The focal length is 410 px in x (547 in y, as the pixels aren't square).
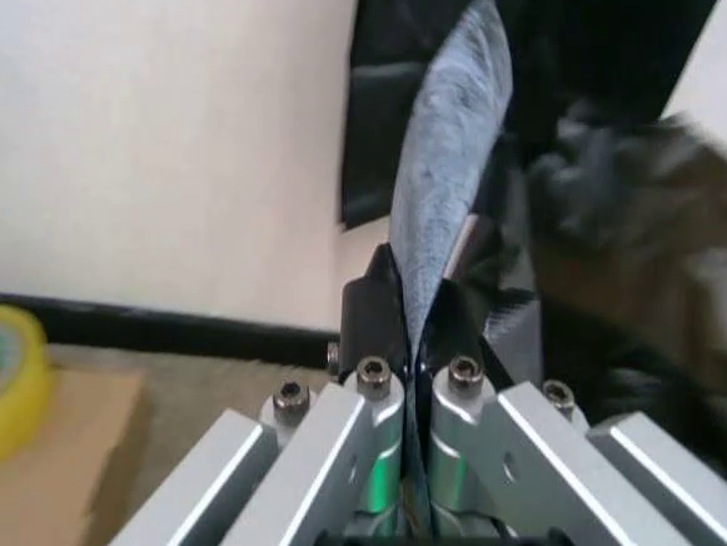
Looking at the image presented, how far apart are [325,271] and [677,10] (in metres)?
0.38

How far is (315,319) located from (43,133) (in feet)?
1.08

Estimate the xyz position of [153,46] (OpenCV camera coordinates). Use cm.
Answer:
(-19.2, -15.4, 36.2)

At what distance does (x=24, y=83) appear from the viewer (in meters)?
0.37

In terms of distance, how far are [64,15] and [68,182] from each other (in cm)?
13.2

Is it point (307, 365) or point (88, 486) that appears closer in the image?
point (88, 486)

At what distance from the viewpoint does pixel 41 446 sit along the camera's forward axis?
37.6 cm

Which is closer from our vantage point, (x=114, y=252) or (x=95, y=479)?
(x=95, y=479)

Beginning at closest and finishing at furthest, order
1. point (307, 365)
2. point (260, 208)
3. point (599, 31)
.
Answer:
point (599, 31)
point (260, 208)
point (307, 365)

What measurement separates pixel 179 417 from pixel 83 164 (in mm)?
235

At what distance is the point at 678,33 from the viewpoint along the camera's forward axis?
0.33m

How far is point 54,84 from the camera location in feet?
1.22

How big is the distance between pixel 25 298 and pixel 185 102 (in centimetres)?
29.1

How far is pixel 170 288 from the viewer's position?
49.2 centimetres

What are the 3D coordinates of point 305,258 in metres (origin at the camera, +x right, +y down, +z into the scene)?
(-0.069, -0.013, 0.490)

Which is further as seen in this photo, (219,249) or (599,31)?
(219,249)

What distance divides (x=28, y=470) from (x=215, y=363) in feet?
0.69

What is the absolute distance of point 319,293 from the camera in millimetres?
517

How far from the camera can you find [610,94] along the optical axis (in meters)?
0.36

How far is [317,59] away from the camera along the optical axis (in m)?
0.38

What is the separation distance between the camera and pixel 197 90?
0.38 metres

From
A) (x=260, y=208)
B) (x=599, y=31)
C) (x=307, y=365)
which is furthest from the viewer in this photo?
(x=307, y=365)

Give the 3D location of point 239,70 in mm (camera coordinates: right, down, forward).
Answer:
(-117, -143, 378)
